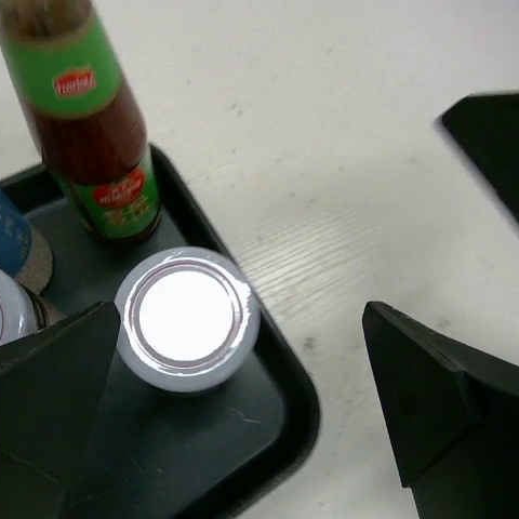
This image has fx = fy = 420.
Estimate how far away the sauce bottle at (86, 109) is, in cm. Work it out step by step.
Real size ≈ 4.5 cm
Edges: (30, 130), (132, 93)
Size in the image = sqrt((132 - 30)^2 + (130 - 93)^2) = 109 px
Distance from the camera = focal length * real size / size in the image = 420 * 4.5 / 109 = 17.3 cm
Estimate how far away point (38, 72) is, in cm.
14.3
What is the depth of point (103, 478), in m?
0.234
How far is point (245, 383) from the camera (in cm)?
26.0
